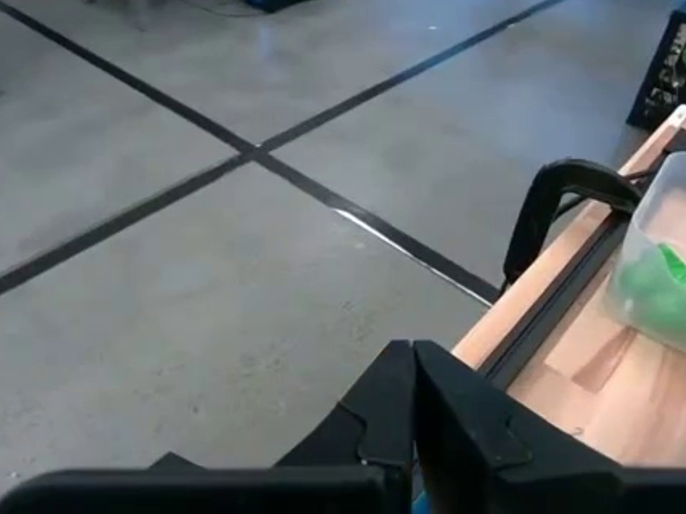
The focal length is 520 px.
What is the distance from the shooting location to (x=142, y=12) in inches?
112.62

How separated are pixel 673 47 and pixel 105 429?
231.6 centimetres

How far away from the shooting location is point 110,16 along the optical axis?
9.884ft

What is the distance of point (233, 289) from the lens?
155.2cm

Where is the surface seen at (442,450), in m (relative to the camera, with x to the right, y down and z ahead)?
(0.015, 0.029, 0.077)

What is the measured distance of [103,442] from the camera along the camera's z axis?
1.207m

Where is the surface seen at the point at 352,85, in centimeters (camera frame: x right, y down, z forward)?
(4.8, -80.7, 248.1)

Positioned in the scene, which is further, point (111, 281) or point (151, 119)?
point (151, 119)

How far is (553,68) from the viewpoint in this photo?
2.659 meters

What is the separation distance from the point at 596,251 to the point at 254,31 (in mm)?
2884

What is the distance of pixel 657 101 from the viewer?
2.061 metres

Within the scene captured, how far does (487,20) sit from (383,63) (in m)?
0.920

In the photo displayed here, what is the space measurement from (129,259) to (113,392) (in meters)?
0.478

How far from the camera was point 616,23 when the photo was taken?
10.229 ft

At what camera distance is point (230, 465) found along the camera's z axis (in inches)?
46.01

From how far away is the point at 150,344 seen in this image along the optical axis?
1.407 meters

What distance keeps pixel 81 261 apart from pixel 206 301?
44.0cm

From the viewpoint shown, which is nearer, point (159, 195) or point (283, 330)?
point (283, 330)

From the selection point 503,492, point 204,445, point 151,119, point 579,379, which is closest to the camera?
point 503,492

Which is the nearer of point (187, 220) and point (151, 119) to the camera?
point (187, 220)

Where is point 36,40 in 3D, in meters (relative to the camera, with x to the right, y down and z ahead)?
(-1.567, -1.104, 2.754)

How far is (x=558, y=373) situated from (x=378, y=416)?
0.318 metres

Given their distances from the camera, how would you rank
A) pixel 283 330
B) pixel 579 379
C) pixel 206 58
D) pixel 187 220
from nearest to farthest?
pixel 579 379 → pixel 283 330 → pixel 187 220 → pixel 206 58
